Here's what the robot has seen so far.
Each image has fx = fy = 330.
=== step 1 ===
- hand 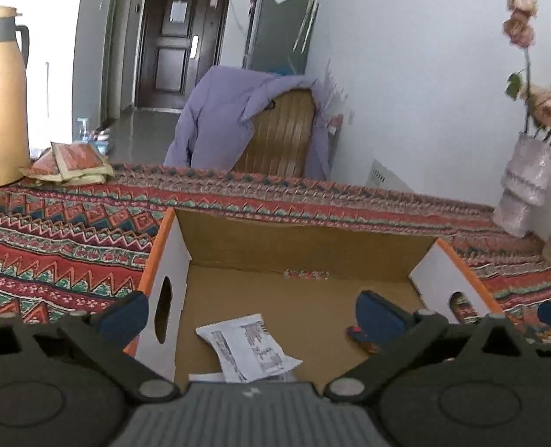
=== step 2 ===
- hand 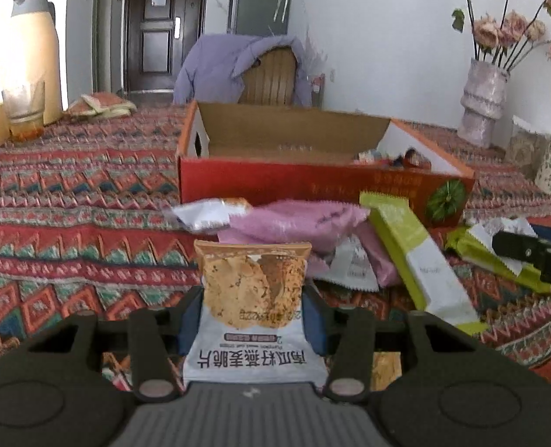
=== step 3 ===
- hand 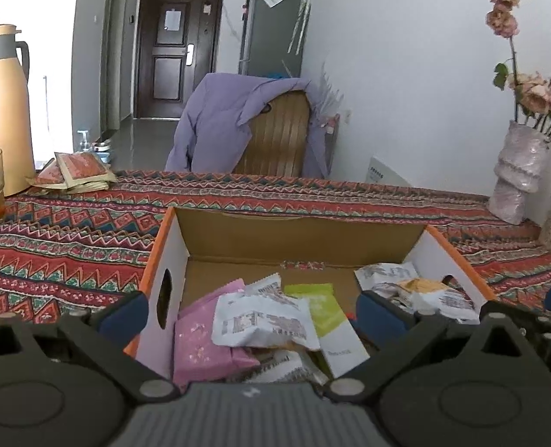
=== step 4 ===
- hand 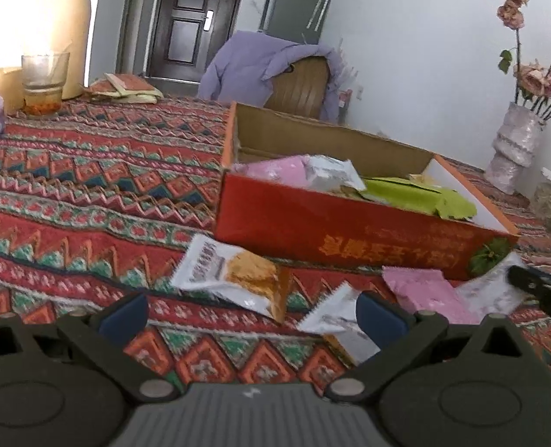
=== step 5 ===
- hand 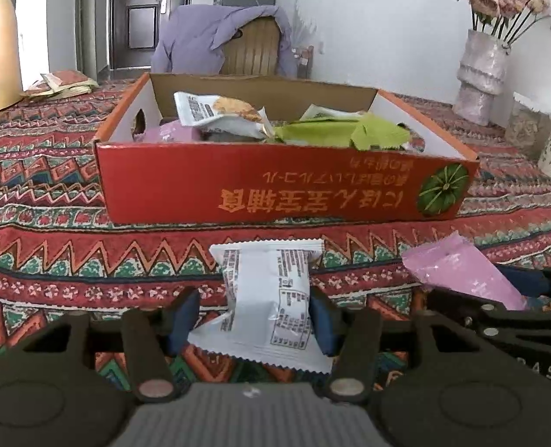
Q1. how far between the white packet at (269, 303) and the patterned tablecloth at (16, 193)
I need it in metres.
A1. 0.269 metres

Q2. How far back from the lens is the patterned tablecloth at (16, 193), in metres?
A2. 0.236 metres

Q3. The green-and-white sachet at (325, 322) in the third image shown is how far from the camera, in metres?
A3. 0.296 metres

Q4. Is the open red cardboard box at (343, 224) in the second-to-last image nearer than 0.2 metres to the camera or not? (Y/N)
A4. N

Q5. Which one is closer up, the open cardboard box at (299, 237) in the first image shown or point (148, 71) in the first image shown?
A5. the open cardboard box at (299, 237) in the first image shown

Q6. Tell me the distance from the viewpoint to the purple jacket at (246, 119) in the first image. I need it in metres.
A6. 1.104 metres

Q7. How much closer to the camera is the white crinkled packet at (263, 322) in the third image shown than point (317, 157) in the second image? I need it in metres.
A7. 0.268 metres

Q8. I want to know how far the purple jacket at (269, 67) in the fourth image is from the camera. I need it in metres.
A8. 1.161 metres

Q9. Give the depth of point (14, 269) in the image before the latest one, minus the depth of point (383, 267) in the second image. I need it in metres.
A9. -0.079 metres

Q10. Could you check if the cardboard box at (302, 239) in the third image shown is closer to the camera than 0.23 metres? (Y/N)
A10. N

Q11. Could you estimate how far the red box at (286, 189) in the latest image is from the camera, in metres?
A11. 0.240 metres

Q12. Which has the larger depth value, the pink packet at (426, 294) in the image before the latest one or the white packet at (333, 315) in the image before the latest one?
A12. the pink packet

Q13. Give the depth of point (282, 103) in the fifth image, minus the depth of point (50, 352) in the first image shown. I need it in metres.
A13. 0.352 metres

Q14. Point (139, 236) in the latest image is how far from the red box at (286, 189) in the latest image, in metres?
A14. 0.116 metres

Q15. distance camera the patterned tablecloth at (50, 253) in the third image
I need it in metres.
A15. 0.339 metres

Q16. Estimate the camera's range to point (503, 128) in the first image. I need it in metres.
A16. 0.812 metres

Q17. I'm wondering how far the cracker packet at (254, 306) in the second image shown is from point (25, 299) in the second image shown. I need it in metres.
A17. 0.188 metres

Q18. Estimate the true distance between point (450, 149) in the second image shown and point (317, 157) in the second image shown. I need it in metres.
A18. 0.394 metres

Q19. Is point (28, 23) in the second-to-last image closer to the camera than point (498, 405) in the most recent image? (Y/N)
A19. N

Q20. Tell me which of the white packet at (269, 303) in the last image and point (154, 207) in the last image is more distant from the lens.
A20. point (154, 207) in the last image

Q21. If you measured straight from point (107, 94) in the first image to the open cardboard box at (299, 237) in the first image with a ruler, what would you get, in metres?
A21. 3.786 metres

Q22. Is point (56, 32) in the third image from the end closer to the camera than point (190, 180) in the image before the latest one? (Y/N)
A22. N

